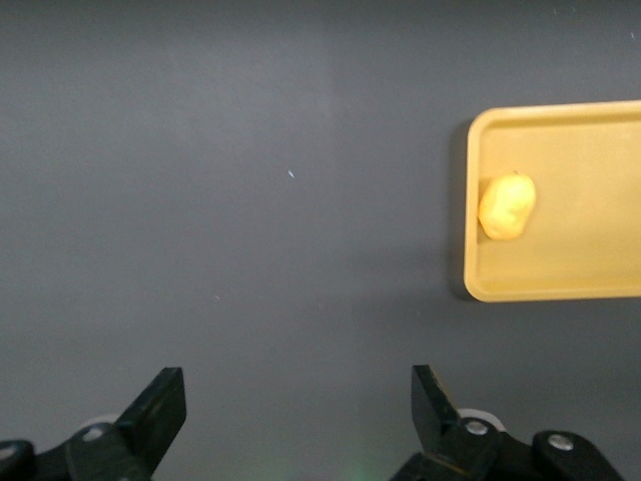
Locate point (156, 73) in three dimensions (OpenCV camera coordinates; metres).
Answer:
(-0.227, -0.233, 0.524)

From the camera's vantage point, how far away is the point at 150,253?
0.580 m

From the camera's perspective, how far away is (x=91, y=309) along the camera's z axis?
603mm

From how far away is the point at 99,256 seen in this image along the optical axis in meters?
0.584

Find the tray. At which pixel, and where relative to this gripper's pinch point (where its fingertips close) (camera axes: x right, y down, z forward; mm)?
(581, 271), offset (383, -24, 393)

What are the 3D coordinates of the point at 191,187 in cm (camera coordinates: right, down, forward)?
(-18.9, -8.2, 55.6)

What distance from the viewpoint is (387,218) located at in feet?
1.823

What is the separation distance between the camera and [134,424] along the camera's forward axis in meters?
0.114

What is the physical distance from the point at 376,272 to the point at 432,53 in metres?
0.306

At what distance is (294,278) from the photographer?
580 mm

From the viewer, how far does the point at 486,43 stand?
501 millimetres

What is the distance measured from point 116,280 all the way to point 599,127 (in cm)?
72.2

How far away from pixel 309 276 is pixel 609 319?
1.483 feet

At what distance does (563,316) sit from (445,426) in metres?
0.568

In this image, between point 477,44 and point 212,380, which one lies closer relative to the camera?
point 477,44

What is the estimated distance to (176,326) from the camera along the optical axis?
1.982 ft
